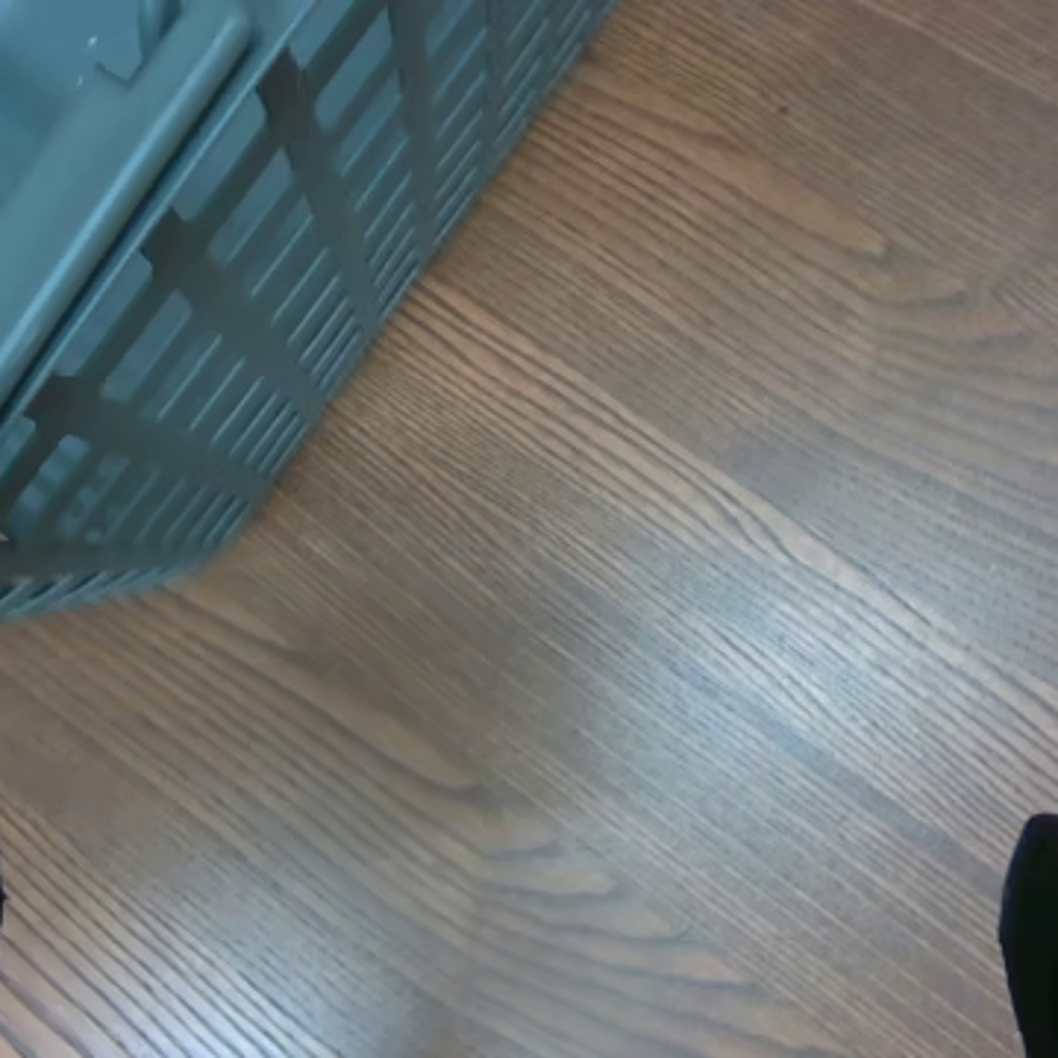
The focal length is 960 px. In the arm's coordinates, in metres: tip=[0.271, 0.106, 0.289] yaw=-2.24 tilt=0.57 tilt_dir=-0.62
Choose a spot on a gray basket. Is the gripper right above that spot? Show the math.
Gray basket: at (66, 221)
Spot straight below the gripper: (504, 701)
Error right in the image ≈ -0.063 m
Error up in the image ≈ 0.083 m
Image right, in the arm's axes = (cos(yaw), sin(yaw)) = (cos(-2.24), sin(-2.24)) = (-0.620, -0.784)
Image up, in the arm's axes = (-sin(yaw), cos(yaw)) = (0.784, -0.620)
Move = error right * image right + error up * image up = -0.063 * (-0.620, -0.784) + 0.083 * (0.784, -0.620) = (0.104, -0.002) m
Target = tip + move = (0.271, 0.106) + (0.104, -0.002) = (0.375, 0.104) m
Length of the move = sqrt(0.104^2 + (-0.002)^2) = 0.104 m
Lined up (within 0.02 m)? 0.104 >= 0.02, so no
